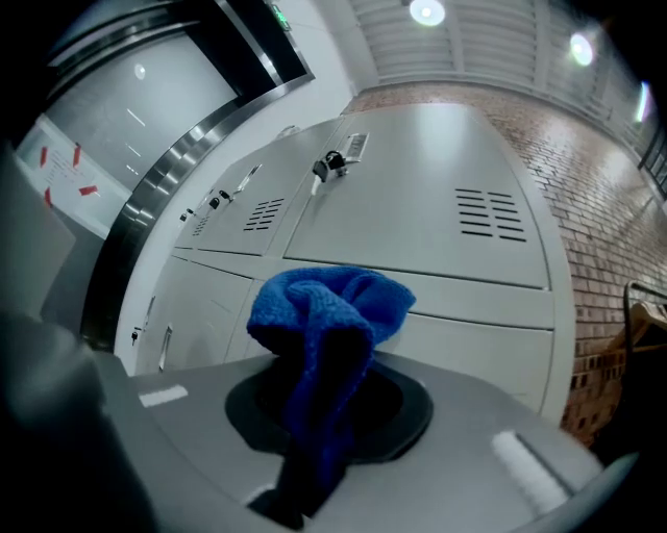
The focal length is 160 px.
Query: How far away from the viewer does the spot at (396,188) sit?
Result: Its depth is about 0.154 metres.
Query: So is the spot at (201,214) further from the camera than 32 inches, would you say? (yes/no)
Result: no
